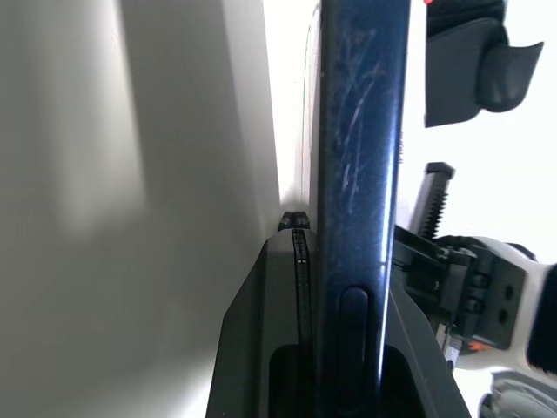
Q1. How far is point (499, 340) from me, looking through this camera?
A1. Approx. 13.2cm.

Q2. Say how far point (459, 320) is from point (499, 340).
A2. Approx. 1.8cm.

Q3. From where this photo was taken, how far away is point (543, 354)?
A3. Approx. 12.4cm.

